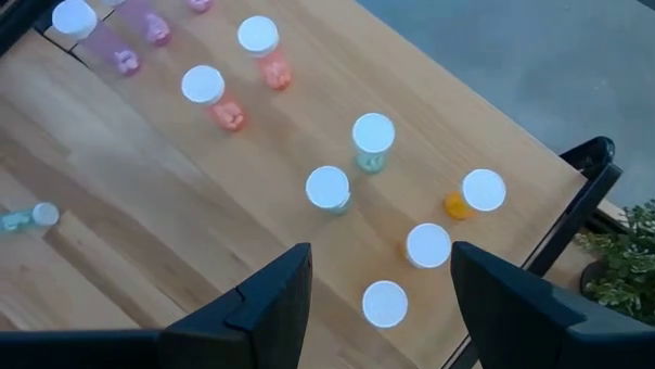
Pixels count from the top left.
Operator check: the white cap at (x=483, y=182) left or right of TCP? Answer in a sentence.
Relative to the end effector, the white cap at (x=483, y=182) falls on the right.
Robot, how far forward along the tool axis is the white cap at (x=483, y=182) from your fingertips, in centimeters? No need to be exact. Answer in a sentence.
Only counting the approach direction, the white cap at (x=483, y=182) is forward of the fingertip plane by 11 cm.
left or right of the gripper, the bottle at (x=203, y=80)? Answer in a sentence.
To line up with the bottle at (x=203, y=80), the gripper must shift left.
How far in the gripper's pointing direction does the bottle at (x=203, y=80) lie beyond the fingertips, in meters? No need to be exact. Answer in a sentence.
The gripper's remaining advance to be level with the bottle at (x=203, y=80) is 0.14 m.
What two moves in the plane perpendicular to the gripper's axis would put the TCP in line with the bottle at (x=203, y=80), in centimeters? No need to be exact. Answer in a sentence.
To line the gripper up with the bottle at (x=203, y=80) in its own frame, it should move 11 cm left and 5 cm up.
